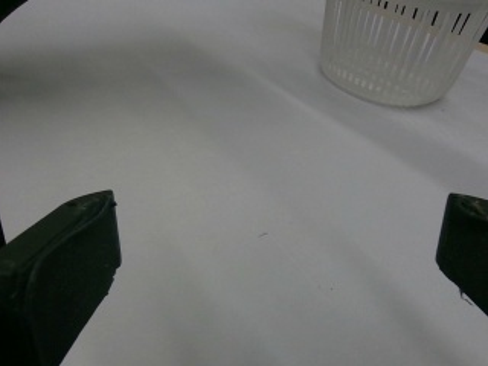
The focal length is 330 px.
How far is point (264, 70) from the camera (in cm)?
34.5
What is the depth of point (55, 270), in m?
0.062
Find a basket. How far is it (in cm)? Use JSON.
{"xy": [403, 49], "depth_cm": 26.2}
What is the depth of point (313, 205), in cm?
20.7
